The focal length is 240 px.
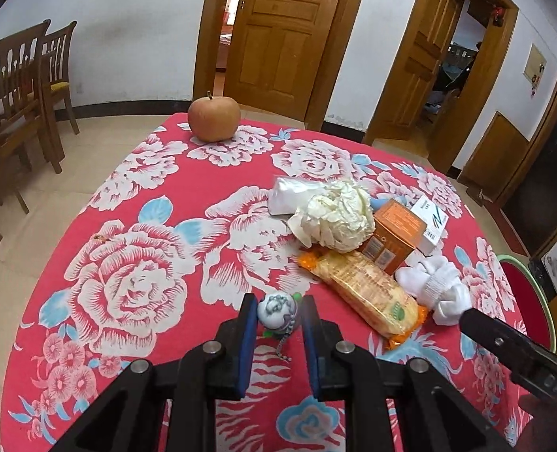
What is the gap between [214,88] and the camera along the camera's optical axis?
6.790 ft

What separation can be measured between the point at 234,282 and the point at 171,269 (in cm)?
4.8

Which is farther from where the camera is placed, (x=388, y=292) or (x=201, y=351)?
(x=388, y=292)

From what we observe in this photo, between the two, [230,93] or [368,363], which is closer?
[368,363]

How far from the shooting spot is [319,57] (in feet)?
4.843

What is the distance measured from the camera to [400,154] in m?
1.933

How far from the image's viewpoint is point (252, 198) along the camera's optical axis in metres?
0.238

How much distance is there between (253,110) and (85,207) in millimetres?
1949

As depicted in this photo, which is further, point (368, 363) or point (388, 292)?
point (388, 292)

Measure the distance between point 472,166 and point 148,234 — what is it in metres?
2.681

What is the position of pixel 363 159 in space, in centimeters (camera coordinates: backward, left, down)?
(-36.0, -13.4, -10.8)

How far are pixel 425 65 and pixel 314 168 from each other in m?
2.332

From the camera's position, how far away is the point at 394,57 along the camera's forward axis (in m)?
1.260

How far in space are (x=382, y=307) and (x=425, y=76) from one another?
2550 millimetres

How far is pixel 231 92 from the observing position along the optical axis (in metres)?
1.902

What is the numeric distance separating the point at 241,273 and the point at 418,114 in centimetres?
274.1

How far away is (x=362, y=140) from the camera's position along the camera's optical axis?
1.779 metres

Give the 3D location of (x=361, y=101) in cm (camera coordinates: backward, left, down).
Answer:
(-154.5, -59.9, -92.0)

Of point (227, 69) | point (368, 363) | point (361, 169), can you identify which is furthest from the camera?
point (227, 69)

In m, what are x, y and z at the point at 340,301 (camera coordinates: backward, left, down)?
(-0.173, -0.047, 0.057)

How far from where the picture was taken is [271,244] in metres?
0.201

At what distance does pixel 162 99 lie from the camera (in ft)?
4.977

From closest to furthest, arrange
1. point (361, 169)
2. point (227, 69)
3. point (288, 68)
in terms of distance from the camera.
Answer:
point (361, 169)
point (288, 68)
point (227, 69)
